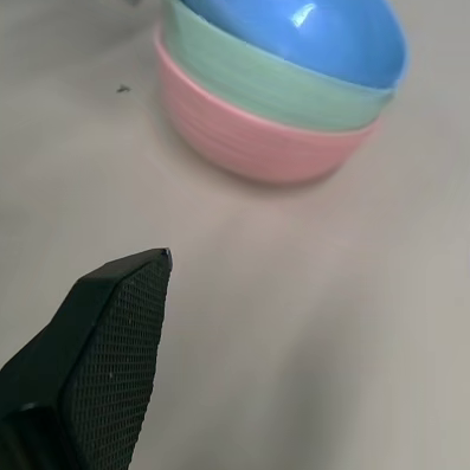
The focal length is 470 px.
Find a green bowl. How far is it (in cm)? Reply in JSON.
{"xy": [251, 78], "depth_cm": 20.7}
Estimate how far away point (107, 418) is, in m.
0.07
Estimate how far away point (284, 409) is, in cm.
19.4
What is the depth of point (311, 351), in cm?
21.5
